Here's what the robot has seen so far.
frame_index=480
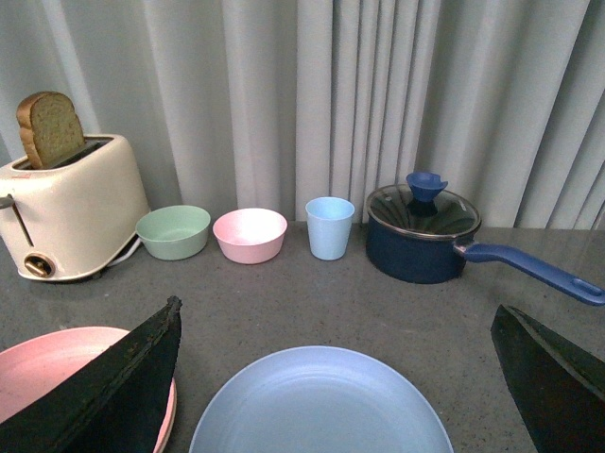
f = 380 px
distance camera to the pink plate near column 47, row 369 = 39.6 cm
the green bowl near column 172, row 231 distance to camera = 65.3 cm
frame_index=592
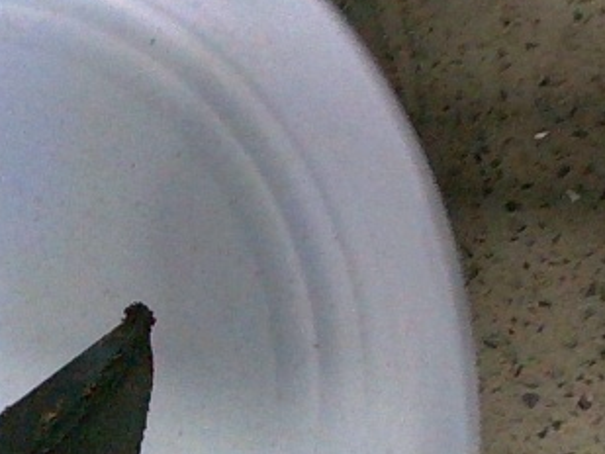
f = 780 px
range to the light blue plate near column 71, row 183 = 15.6 cm
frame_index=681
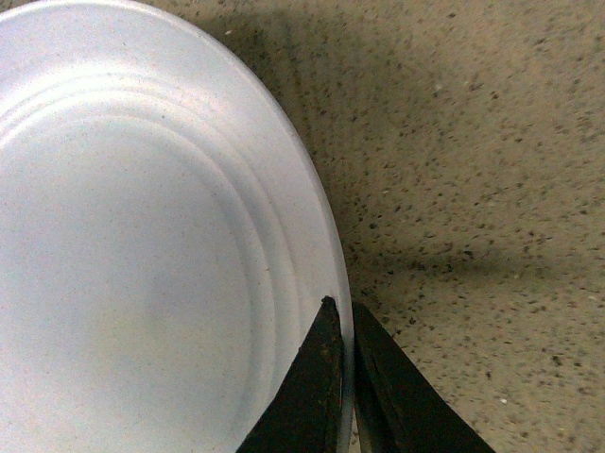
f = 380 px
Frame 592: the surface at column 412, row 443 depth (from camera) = 12.8 cm
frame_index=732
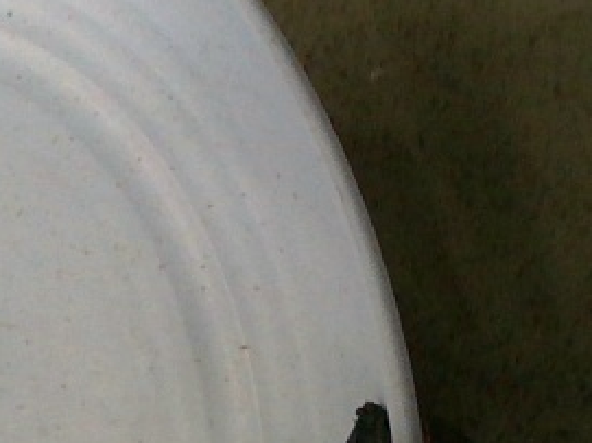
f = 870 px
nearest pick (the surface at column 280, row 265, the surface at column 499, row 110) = the surface at column 280, row 265
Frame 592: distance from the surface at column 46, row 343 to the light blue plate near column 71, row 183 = 3.0 cm
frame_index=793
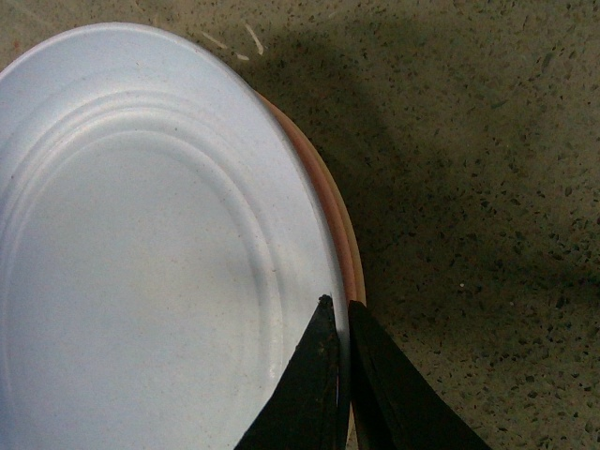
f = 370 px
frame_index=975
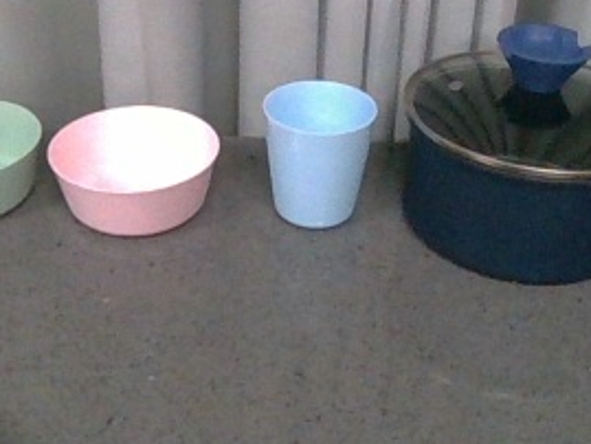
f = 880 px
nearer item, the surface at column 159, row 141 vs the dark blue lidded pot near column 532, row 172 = the dark blue lidded pot near column 532, row 172
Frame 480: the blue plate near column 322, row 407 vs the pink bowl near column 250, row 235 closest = the blue plate
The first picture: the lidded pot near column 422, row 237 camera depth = 50.1 cm
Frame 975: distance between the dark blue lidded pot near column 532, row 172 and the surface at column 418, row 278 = 10.1 cm
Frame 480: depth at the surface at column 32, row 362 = 39.6 cm
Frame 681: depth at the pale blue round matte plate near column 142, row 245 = 13.1 cm
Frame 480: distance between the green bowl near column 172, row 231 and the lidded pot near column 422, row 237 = 41.5 cm
